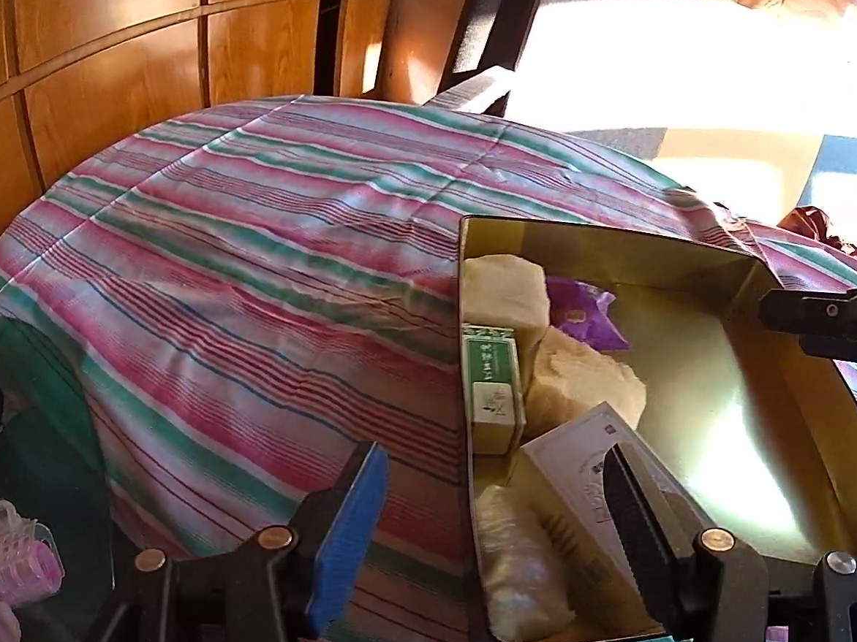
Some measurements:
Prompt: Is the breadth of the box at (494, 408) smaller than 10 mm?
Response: no

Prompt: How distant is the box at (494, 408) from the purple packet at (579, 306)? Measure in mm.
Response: 107

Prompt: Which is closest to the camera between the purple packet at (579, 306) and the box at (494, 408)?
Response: box

